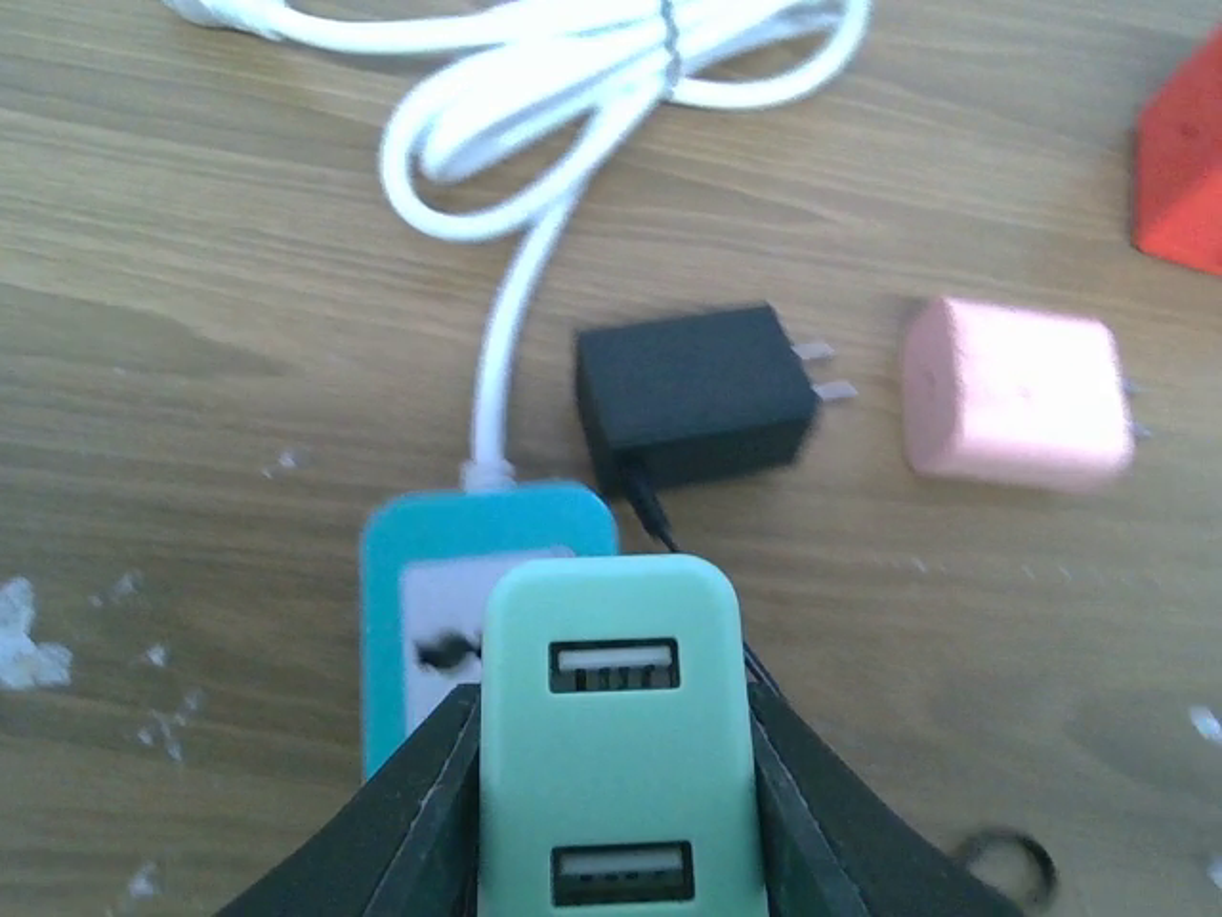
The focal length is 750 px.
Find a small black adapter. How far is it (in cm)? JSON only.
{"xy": [697, 396], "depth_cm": 16.1}
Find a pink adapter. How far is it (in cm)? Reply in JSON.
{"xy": [1011, 392], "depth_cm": 17.3}
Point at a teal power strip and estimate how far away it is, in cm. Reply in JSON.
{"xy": [430, 566], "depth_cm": 14.1}
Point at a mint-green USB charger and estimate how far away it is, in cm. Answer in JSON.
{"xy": [611, 765], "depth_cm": 7.2}
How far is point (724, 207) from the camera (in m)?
0.219
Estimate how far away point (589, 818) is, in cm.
7.2
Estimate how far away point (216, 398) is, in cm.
18.2
